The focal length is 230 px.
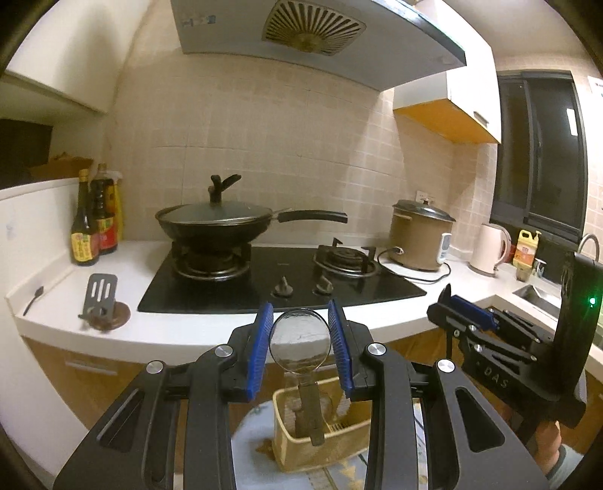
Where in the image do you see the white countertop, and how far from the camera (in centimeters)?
[187, 336], 33.1 centimeters

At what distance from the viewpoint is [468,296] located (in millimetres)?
615

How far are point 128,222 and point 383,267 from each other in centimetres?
97.9

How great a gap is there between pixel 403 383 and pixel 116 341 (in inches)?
16.16

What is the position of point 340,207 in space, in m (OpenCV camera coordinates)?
(0.172, -0.188, 1.003)

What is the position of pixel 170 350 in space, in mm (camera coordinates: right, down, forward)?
(-211, 162, 305)

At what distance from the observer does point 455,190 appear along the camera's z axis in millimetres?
1154

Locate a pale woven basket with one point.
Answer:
(320, 441)

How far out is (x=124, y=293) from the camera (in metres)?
0.399

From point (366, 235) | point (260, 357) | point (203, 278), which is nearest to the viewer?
point (260, 357)

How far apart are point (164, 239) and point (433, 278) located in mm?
1026

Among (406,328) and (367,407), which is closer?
(367,407)

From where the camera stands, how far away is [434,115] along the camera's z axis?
82.9cm

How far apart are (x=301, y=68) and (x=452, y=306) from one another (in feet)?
3.259

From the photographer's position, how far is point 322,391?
0.255m

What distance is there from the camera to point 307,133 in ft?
2.803

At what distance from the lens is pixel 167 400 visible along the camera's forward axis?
57 millimetres

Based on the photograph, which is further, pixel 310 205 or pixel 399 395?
pixel 310 205

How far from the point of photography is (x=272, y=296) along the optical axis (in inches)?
19.77
